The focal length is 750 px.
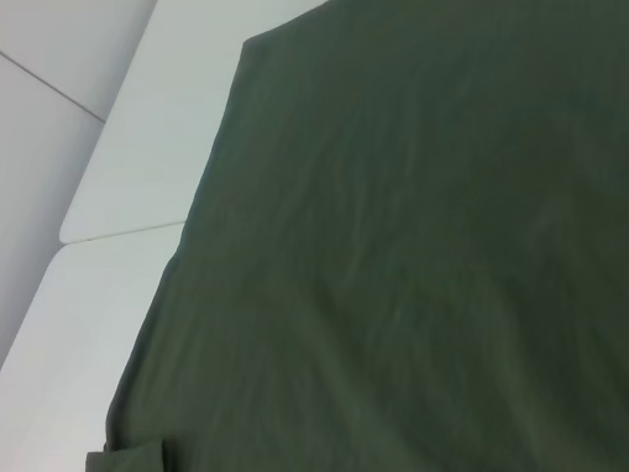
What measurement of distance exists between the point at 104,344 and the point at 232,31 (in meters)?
0.34

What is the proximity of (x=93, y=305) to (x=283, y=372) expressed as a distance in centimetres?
30.0

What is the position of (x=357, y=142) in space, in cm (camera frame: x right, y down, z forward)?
(3.1, -6.7, 53.9)

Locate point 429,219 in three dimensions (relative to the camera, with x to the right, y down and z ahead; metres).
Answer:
(0.069, -0.010, 0.454)

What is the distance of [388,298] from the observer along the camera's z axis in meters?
0.45

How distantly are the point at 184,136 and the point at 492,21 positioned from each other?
0.35 meters

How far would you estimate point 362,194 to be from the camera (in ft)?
1.67

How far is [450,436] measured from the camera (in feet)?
1.23

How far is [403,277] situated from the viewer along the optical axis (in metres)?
0.45

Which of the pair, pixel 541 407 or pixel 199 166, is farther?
pixel 199 166

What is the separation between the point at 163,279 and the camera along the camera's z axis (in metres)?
0.64

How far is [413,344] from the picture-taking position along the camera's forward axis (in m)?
0.42

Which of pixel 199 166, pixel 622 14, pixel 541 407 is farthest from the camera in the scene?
pixel 199 166

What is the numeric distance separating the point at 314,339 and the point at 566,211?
17.2 cm

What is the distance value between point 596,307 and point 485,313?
58 millimetres

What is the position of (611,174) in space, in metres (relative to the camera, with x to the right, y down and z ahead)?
(0.148, -0.031, 0.383)

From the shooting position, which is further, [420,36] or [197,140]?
[197,140]

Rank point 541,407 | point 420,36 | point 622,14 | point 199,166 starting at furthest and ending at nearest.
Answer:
point 199,166 > point 420,36 > point 622,14 > point 541,407

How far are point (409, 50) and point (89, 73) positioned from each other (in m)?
0.51

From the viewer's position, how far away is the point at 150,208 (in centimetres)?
72.1

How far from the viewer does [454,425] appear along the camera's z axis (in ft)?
1.23

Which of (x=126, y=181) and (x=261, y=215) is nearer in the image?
(x=261, y=215)

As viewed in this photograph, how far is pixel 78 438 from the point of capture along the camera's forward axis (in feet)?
2.01
